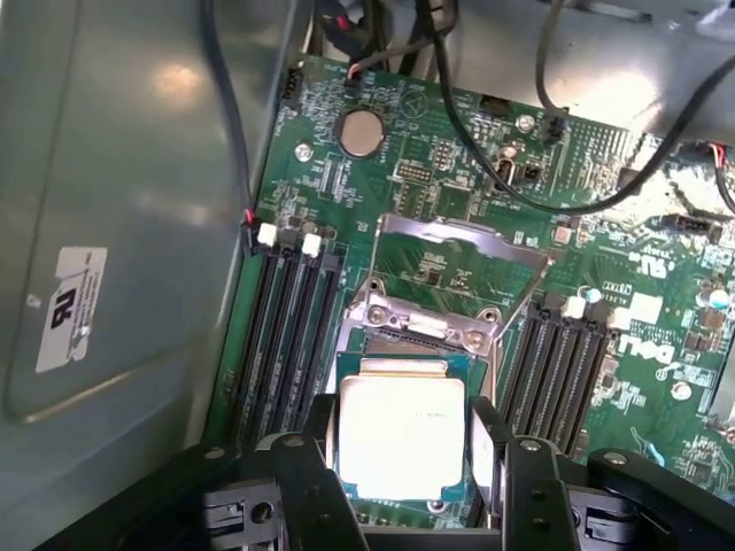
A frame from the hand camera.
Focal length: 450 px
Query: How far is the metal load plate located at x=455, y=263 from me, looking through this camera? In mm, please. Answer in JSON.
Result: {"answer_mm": 211}
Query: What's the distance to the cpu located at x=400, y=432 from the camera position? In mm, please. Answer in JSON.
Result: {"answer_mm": 141}
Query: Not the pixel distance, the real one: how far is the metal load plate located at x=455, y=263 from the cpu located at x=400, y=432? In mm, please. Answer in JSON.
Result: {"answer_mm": 95}
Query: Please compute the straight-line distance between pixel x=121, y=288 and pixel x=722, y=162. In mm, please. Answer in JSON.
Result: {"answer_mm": 229}
